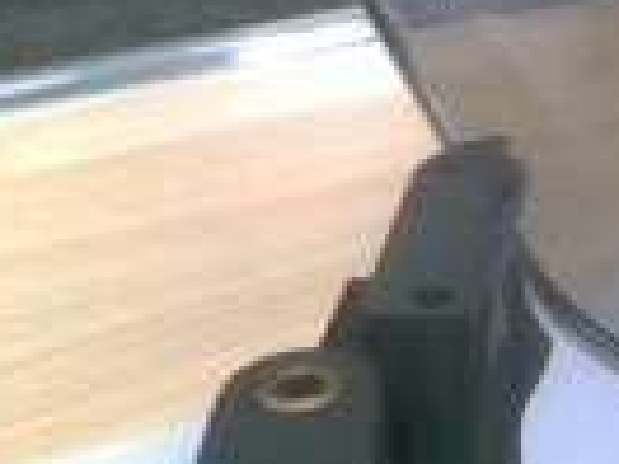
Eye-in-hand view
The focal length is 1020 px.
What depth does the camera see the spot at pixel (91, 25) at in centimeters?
Looks like 121.5 centimetres.
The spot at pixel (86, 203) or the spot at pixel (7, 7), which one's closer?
The spot at pixel (86, 203) is closest.
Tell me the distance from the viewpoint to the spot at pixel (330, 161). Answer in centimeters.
Looks like 24.9 centimetres.
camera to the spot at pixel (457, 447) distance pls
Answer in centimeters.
Estimated at 7.2 centimetres.
